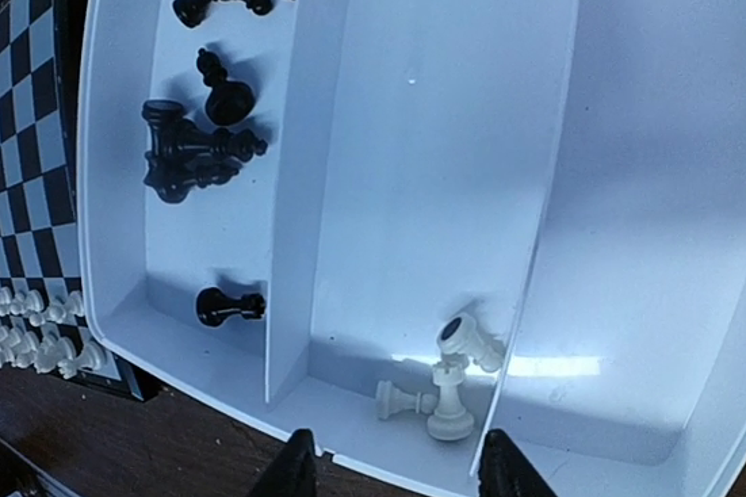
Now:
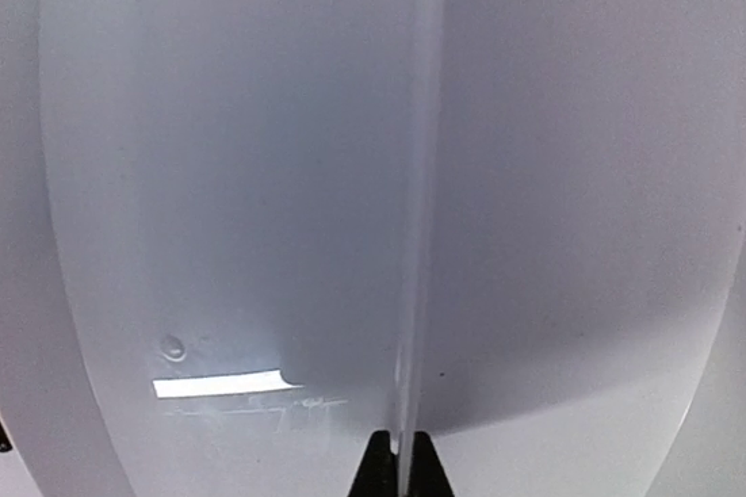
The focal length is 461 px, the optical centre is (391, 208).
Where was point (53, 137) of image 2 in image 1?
out of view
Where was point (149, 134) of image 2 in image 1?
out of view
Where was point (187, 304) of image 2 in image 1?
[438, 50]
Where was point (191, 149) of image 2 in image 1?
out of view
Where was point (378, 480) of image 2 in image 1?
on the gripper
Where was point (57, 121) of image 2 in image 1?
out of view
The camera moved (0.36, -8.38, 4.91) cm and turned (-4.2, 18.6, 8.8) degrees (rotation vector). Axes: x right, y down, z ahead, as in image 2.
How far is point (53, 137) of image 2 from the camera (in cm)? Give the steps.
Same point in image 1: out of view, so can't triangulate
Depth: about 8.0 cm
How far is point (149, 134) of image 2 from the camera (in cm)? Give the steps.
Same point in image 1: out of view, so can't triangulate
Depth: about 8.2 cm
